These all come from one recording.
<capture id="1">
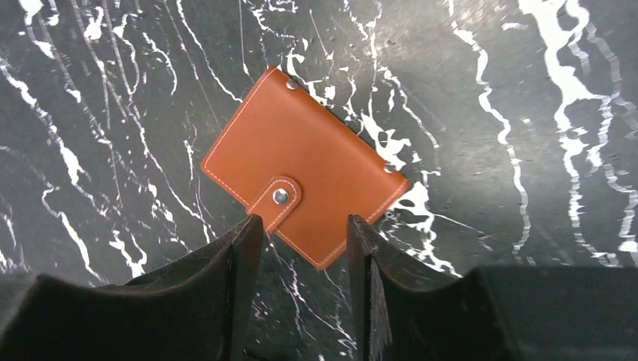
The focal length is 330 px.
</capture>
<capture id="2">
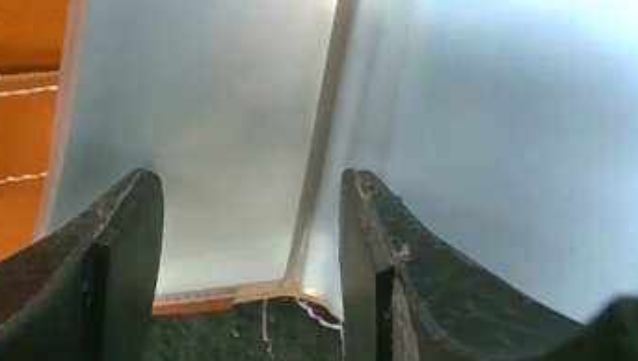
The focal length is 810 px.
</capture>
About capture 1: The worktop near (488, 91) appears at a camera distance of 17.6 centimetres.
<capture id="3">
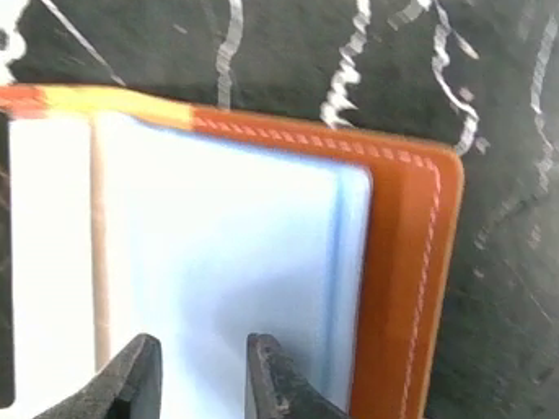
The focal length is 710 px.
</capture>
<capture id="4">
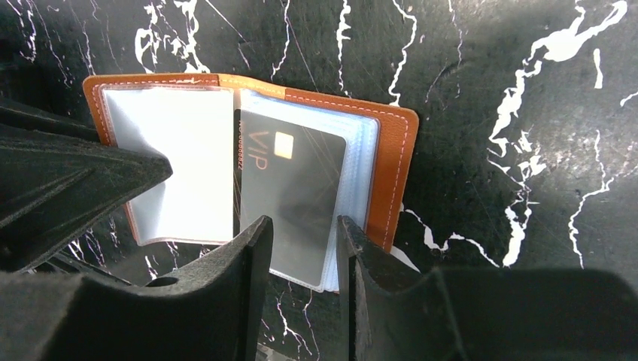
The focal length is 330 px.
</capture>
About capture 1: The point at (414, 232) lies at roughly 20.8 centimetres from the camera.
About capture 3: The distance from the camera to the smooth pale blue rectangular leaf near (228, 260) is 15.8 centimetres.
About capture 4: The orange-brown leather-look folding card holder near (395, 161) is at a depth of 13.6 centimetres.
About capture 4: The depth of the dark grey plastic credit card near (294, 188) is 15.9 centimetres.
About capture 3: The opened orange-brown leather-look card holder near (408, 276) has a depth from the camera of 15.8 centimetres.
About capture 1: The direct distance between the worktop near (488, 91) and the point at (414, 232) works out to 9.3 centimetres.
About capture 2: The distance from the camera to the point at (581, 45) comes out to 12.3 centimetres.
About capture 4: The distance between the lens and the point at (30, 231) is 14.2 centimetres.
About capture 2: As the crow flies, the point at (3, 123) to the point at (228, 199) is 4.2 centimetres.
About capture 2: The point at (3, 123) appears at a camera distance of 12.3 centimetres.
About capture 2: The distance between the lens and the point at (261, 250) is 15.8 centimetres.
